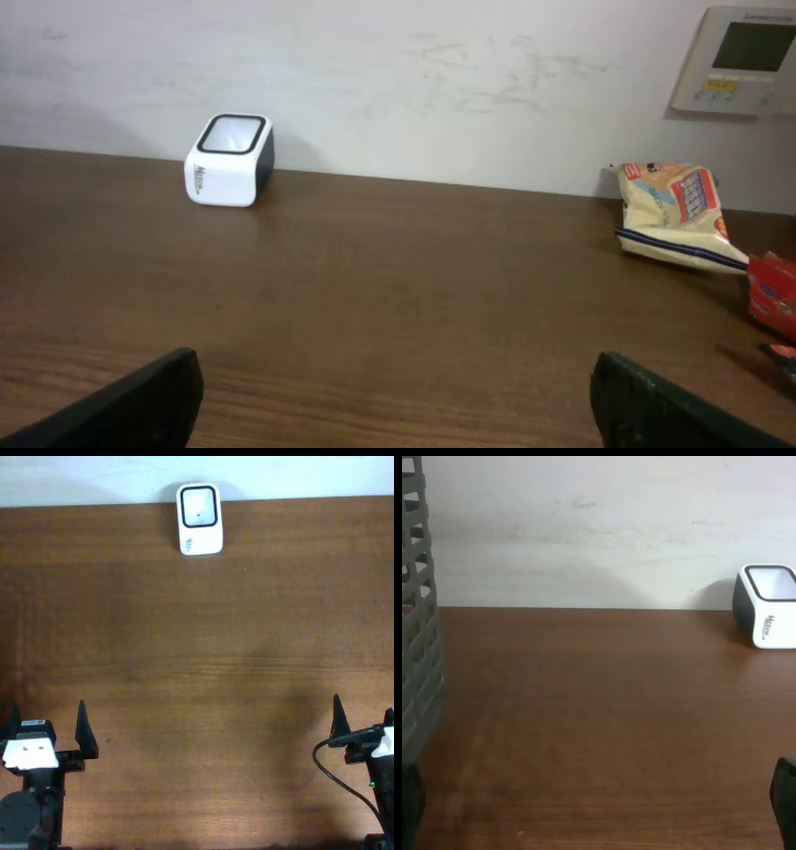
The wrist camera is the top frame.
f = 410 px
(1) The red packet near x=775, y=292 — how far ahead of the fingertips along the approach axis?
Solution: Roughly 22.3 cm ahead of the tips.
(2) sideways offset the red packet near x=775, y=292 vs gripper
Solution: Just about 33.1 cm right.
